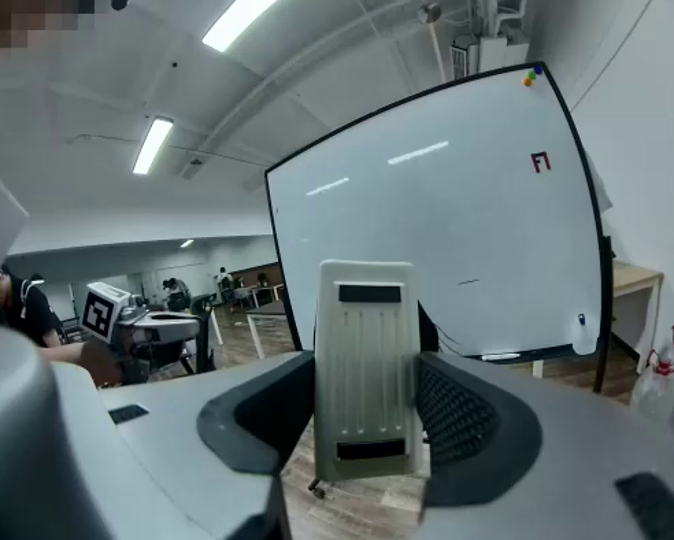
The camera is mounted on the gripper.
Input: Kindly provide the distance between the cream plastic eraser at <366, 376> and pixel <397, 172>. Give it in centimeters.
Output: About 66.2cm.
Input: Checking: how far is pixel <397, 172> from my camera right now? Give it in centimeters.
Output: About 61.1cm.
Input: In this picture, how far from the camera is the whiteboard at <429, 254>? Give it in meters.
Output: About 0.601m.
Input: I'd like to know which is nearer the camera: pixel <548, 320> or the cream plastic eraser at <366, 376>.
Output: The cream plastic eraser at <366, 376>.
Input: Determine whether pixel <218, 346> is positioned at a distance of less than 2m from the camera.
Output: No.
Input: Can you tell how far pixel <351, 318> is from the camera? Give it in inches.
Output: About 3.8in.
